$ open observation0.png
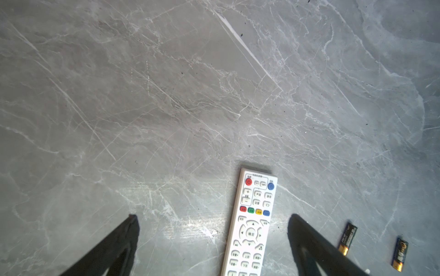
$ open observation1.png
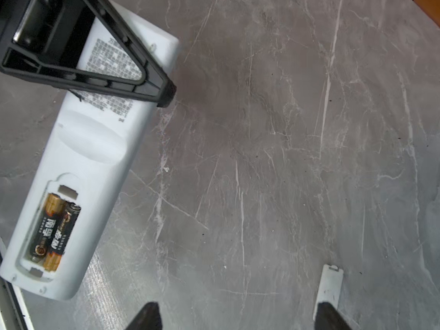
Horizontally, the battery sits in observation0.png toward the right.
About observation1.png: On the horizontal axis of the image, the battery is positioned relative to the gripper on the left.
